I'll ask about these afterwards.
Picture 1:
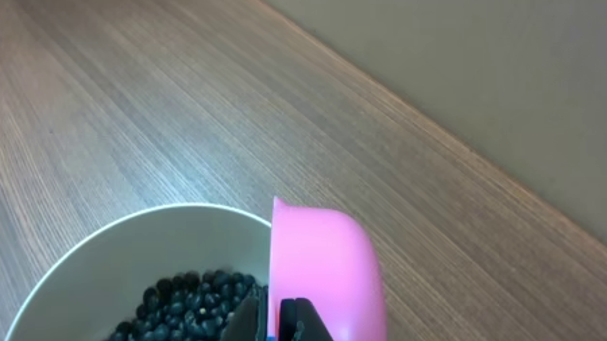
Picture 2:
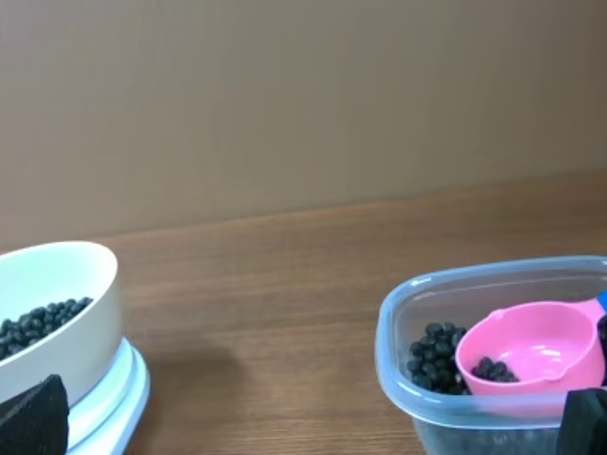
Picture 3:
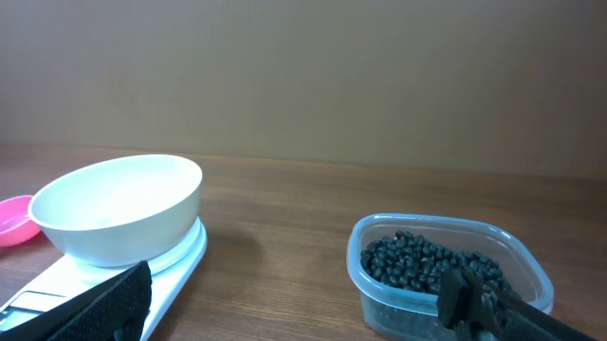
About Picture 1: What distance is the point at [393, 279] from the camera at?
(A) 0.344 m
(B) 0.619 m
(A)
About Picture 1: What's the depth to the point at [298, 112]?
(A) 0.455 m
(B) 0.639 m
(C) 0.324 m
(A)
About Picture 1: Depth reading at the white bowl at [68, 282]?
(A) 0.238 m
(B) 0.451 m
(A)
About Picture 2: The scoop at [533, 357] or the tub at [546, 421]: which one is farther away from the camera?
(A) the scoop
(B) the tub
(A)
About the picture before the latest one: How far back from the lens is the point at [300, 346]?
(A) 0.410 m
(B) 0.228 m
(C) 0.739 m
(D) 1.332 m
(A)
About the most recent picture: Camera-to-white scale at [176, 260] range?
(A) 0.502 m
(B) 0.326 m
(B)
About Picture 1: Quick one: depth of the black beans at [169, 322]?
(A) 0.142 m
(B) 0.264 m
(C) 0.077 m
(B)
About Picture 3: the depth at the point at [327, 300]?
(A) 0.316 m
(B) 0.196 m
(A)
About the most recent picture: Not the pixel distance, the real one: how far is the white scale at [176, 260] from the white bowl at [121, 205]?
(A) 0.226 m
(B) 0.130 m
(B)
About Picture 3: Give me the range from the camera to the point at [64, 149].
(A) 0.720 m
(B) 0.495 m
(A)
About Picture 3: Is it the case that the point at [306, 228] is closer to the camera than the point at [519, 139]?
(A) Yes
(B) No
(A)
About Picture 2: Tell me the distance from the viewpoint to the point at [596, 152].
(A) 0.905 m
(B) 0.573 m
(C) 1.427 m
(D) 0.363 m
(B)
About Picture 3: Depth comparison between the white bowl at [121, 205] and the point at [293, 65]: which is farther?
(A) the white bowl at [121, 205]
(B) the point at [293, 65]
(B)
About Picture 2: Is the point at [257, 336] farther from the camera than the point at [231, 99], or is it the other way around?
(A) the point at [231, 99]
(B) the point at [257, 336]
(A)
